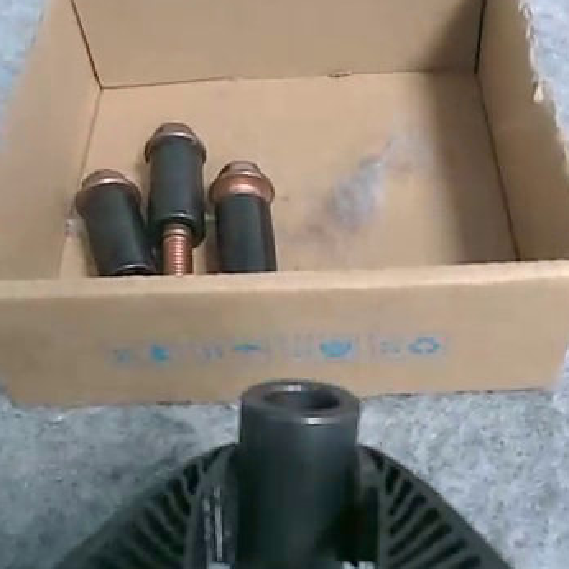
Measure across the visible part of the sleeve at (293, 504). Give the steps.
Physical size ≈ 2.0 cm
Edge pixels: (235, 504), (357, 504)
Size in pixels = 357 - 235 = 122 px
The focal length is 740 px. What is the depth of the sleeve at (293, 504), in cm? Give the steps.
Depth = focal length * physical size / size in pixels = 740 * 2.0 / 122 = 12.1 cm
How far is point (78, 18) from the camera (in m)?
0.267
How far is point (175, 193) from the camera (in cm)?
23.6
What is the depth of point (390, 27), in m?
0.276
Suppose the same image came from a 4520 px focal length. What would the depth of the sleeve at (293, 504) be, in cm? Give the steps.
Depth = focal length * physical size / size in pixels = 4520 * 2.0 / 122 = 74.1 cm
